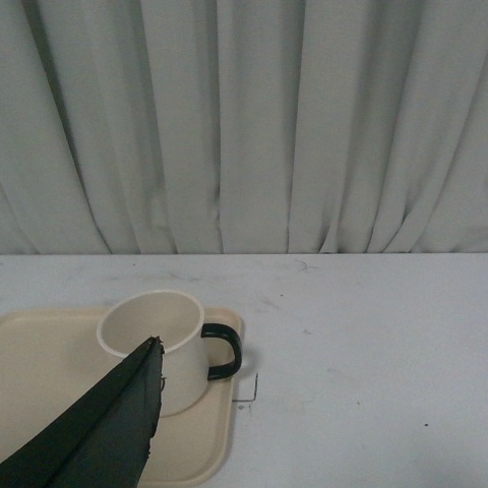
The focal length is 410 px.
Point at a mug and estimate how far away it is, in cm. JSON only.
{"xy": [170, 315], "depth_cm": 41.5}
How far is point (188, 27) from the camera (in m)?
0.433
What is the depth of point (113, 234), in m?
0.612
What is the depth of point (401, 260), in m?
0.619
